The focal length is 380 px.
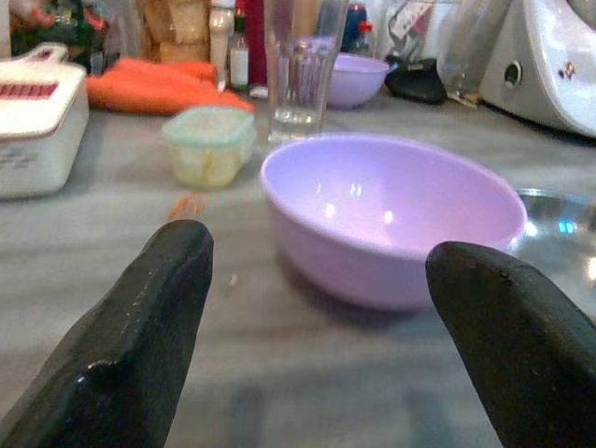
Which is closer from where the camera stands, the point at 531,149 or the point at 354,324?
the point at 354,324

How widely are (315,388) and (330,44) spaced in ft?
1.02

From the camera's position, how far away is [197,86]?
48.6 cm

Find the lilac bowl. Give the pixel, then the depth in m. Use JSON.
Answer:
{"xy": [390, 214], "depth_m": 0.259}

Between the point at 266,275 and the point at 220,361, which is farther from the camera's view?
the point at 266,275

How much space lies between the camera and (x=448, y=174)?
0.24 m

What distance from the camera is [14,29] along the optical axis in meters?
0.49

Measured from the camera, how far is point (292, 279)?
0.23 metres

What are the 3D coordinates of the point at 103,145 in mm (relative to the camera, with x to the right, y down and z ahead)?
(-191, -77, 371)

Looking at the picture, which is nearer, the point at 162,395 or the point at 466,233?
the point at 162,395

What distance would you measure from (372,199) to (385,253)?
11.6 centimetres

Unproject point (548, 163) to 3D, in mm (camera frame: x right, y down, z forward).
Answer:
(296, -72, 442)

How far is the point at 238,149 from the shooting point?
0.31 metres

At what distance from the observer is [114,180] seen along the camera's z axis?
0.31 meters

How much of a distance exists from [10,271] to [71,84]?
196 millimetres

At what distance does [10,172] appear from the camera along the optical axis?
0.26 meters

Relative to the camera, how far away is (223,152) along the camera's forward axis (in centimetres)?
29.5

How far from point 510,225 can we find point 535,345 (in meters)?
0.14
